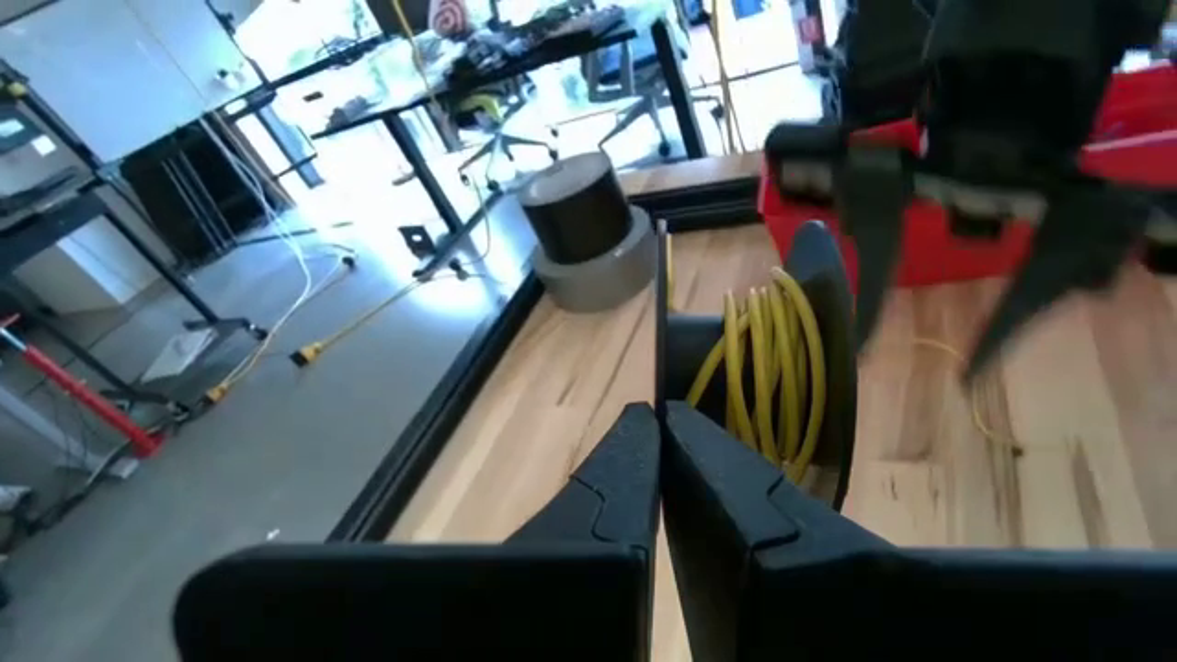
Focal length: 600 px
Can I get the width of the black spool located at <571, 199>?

Close to 9.8 cm.

